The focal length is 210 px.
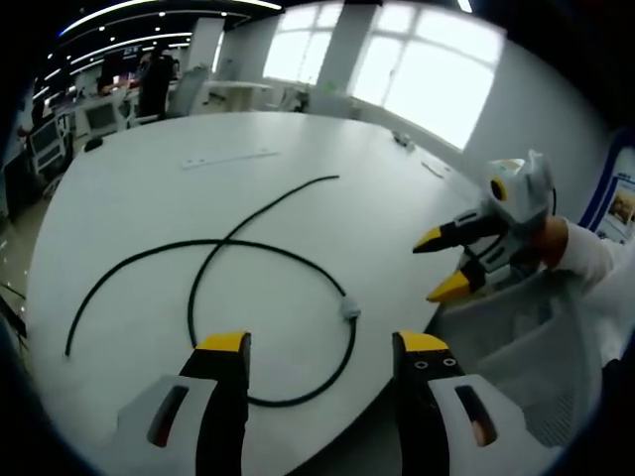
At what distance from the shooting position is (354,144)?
913mm

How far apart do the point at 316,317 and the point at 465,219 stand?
234 mm

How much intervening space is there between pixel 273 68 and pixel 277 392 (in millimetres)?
4623

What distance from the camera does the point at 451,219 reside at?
2.038 feet

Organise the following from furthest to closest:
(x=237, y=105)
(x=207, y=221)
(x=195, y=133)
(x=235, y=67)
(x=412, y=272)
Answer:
(x=235, y=67)
(x=237, y=105)
(x=195, y=133)
(x=412, y=272)
(x=207, y=221)

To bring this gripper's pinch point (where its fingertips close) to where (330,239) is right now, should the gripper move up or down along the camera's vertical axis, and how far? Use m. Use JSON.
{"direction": "up", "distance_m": 0.058}

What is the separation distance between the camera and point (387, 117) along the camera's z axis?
2.206 m

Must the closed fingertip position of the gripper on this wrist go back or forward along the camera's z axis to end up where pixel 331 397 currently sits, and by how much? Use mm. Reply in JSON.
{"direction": "forward", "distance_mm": 66}

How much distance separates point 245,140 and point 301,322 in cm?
61.6

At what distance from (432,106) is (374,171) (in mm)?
1965

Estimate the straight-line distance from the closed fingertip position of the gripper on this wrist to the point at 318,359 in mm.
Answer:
125

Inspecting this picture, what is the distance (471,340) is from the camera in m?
0.215

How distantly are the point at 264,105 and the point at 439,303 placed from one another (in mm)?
3486

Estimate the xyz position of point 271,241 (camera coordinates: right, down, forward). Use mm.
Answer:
(-78, 3, 326)

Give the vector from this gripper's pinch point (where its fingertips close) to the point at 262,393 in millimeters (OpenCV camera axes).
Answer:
(-63, 99, 51)

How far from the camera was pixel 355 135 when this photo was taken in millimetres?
1079

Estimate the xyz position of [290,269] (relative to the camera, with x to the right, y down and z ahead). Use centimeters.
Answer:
(-4.4, 4.3, 29.8)

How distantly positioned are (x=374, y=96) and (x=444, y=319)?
110.27 inches

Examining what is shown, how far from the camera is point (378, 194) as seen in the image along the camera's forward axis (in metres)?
0.563

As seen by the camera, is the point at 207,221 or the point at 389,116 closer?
the point at 207,221

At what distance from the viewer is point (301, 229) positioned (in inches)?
14.46

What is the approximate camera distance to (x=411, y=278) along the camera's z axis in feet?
1.163

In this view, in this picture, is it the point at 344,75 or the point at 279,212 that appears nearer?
the point at 279,212

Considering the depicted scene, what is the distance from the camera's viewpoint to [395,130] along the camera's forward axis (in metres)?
2.220

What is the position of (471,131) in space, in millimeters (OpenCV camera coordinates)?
(1599, -1146, 1582)

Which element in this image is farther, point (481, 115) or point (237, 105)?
point (237, 105)

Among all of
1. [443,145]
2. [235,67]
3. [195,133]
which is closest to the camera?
[195,133]
